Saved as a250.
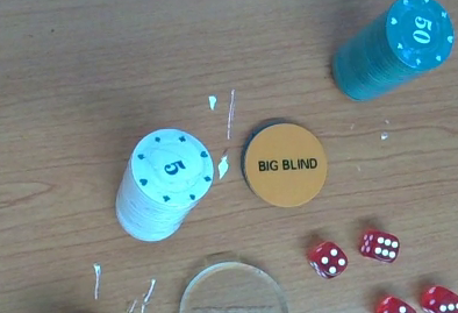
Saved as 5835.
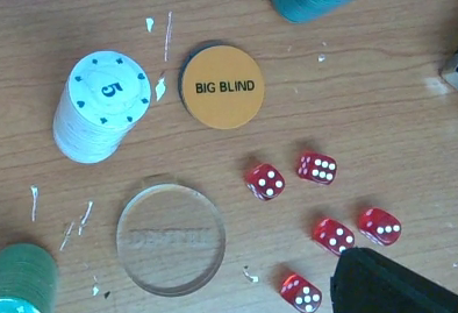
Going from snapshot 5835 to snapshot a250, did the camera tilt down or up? up
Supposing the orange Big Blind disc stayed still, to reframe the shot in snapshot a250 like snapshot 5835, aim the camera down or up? down
